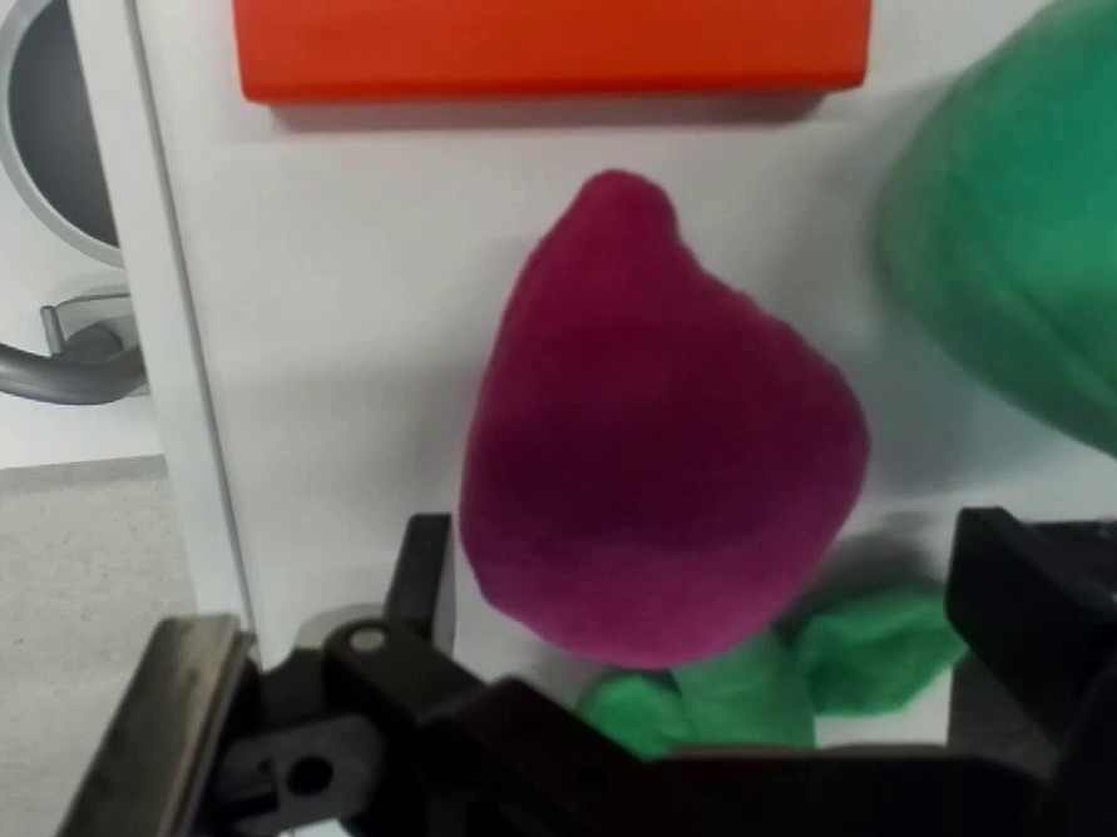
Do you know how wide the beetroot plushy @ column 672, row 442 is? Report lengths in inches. 2
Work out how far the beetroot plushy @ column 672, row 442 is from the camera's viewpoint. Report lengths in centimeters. 12
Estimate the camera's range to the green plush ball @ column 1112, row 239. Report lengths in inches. 4
